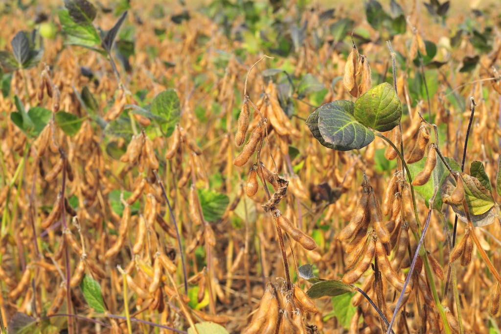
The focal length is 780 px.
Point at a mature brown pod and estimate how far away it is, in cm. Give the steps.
Position in the image: (377, 220)
Endpoints: (371, 192), (384, 243)
Apparent span = √((384 − 371)² + (243 − 192)²) = 53 px
Physical span ≈ 4.5 cm
Distance from the camera = focal length × physical span / apparent span = 780 × 4.5 / 53 = 66.2 cm
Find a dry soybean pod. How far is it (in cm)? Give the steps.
Position in the image: (355, 218)
Endpoints: (344, 239), (368, 193)
Apparent span = √((368 − 344)² + (239 − 193)²) = 52 px
Physical span ≈ 4.5 cm
Distance from the camera = focal length × physical span / apparent span = 780 × 4.5 / 52 = 67.5 cm
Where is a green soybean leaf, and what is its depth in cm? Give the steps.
Position in the image: (338, 127)
Endpoints: (311, 113), (370, 142)
Apparent span = √((370 − 311)² + (142 − 113)²) = 66 px
Physical span ≈ 5.4 cm
Distance from the camera = focal length × physical span / apparent span = 780 × 5.4 / 66 = 63.8 cm
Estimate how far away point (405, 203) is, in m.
0.708
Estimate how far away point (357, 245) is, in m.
0.690
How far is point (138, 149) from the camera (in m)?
0.874
